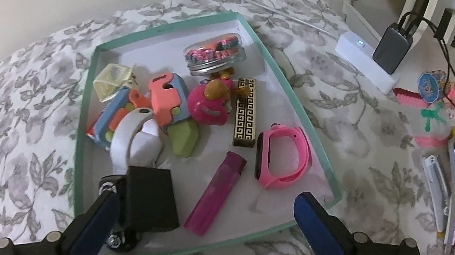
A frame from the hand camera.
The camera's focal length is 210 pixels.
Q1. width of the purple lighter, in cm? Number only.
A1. 1.9

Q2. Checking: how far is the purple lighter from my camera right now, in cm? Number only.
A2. 17.9

